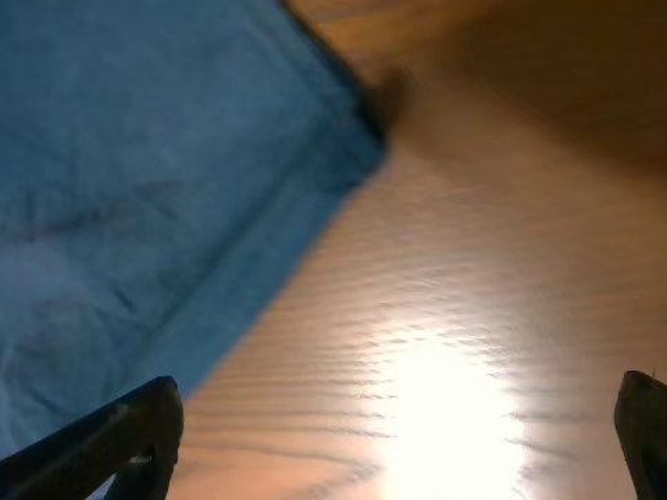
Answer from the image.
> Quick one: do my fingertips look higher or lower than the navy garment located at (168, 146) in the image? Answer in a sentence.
In the image, the fingertips appear lower than the navy garment located at (168, 146).
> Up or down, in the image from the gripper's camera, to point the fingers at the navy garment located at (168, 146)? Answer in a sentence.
Nudge it up.
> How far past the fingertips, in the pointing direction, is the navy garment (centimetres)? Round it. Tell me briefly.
Looks like 14 centimeters.
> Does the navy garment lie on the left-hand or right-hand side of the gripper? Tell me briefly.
Confirmed: left.
